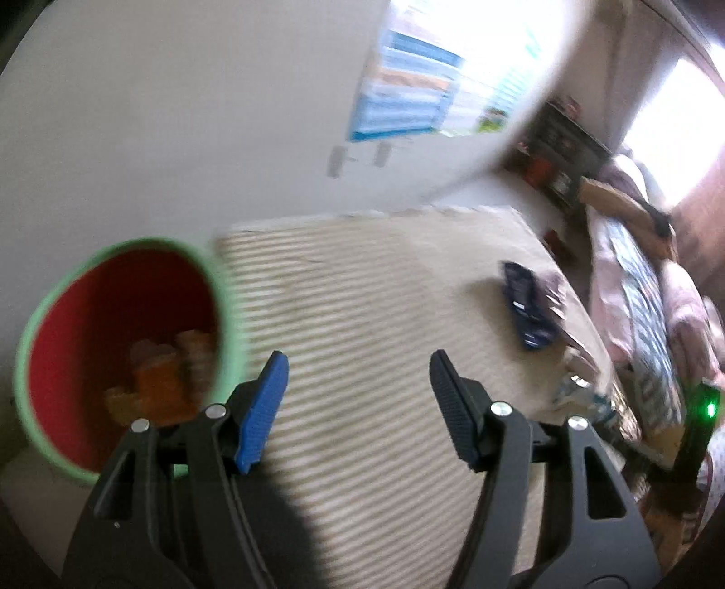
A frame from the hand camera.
how far the surface at (x=251, y=176) from the surface at (x=358, y=137)
Use inches. A rough figure will do. 11
How much distance separates the camera from the surface at (x=251, y=176)? Use inches. A rough figure will do. 18
Estimate depth: the surface at (x=253, y=263). Use inches. A rough figure will do. 10
What's the camera's distance to the surface at (x=500, y=177)? Use inches. A rough figure will do. 70
the depth at the surface at (x=462, y=498)? Use inches. A rough figure will do. 7
